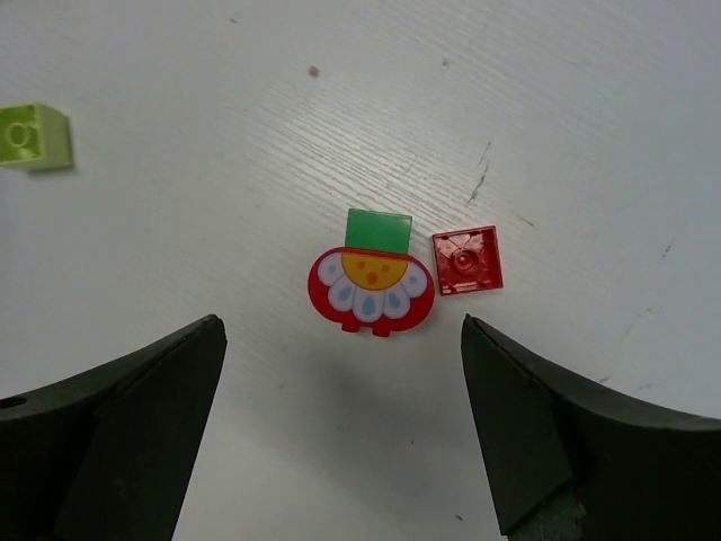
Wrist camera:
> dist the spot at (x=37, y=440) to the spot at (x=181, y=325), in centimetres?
~20.9 cm
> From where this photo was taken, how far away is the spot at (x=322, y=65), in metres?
~0.246 m
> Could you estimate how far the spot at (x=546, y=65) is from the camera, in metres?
~0.235 m
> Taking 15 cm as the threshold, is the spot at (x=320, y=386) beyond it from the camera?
Yes
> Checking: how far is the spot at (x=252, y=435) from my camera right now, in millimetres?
~263 mm
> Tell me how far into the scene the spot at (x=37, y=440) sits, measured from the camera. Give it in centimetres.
~6.3 cm
